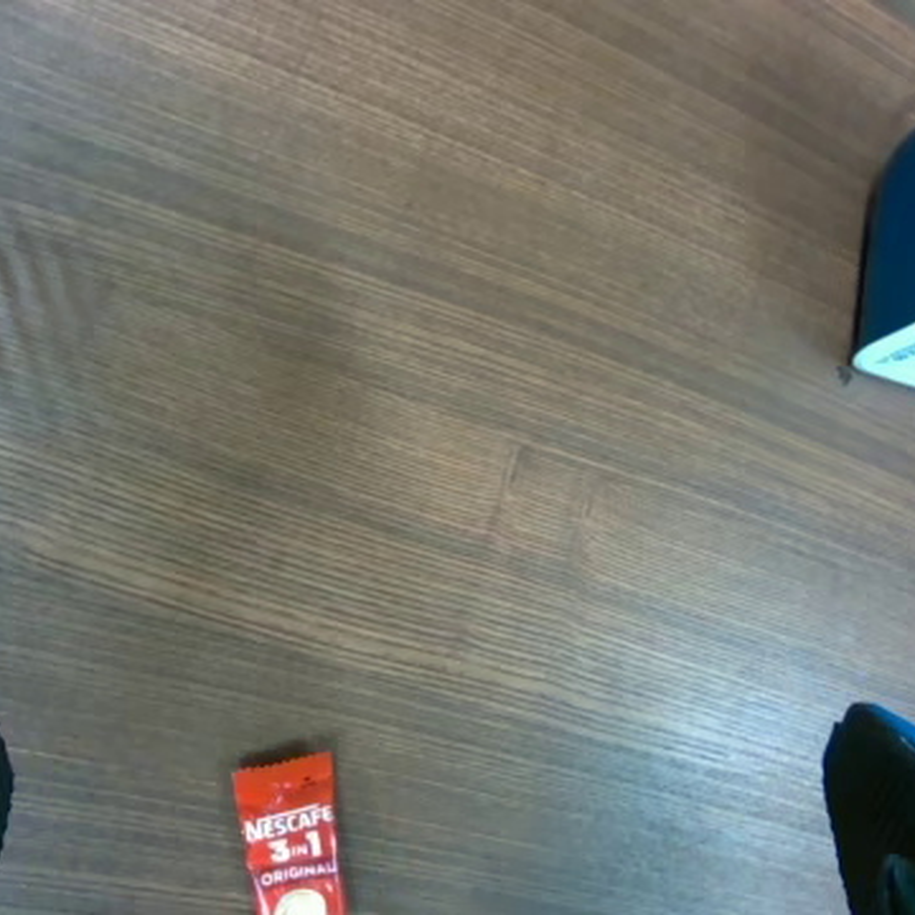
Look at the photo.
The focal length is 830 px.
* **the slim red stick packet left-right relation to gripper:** left
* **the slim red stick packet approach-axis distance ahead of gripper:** 5.3 inches
